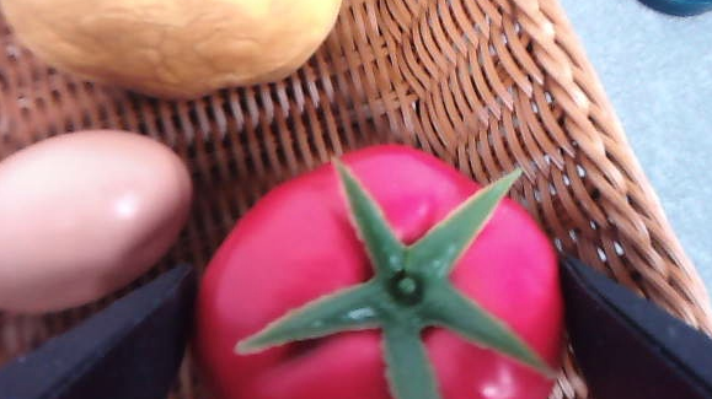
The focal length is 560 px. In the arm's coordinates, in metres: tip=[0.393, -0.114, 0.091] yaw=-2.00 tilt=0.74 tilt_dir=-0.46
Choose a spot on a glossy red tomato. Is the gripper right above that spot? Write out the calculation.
Glossy red tomato: pixel (285, 253)
Where the gripper would land: (383, 275)
Error right in the picture: about -0.019 m
Error up in the picture: about 0.001 m
Picture right, in the arm's axes = (cos(yaw), sin(yaw)) = (cos(-2.00), sin(-2.00)) = (-0.416, -0.909)
Picture up, in the arm's axes = (-sin(yaw), cos(yaw)) = (0.909, -0.416)
Move = error right * picture right + error up * picture up = -0.019 * (-0.416, -0.909) + 0.001 * (0.909, -0.416) = (0.009, 0.017) m
New position = tip + move = (0.393, -0.114) + (0.009, 0.017) = (0.402, -0.097) m
Length of the move = sqrt(0.009^2 + 0.017^2) = 0.019 m
Lined up (within 0.02 m)? 0.019 < 0.02, so yes
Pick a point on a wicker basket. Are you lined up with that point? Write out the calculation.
Wicker basket: pixel (493, 68)
Where the gripper would land: (383, 275)
Error right in the picture: about 0.032 m
Error up in the picture: about 0.061 m
Picture right, in the arm's axes = (cos(yaw), sin(yaw)) = (cos(-2.00), sin(-2.00)) = (-0.416, -0.909)
Picture up, in the arm's axes = (-sin(yaw), cos(yaw)) = (0.909, -0.416)
Move = error right * picture right + error up * picture up = 0.032 * (-0.416, -0.909) + 0.061 * (0.909, -0.416) = (0.042, -0.054) m
New position = tip + move = (0.393, -0.114) + (0.042, -0.054) = (0.435, -0.168) m
Length of the move = sqrt(0.042^2 + (-0.054)^2) = 0.068 m
Lined up (within 0.02 m)? 0.068 >= 0.02, so no
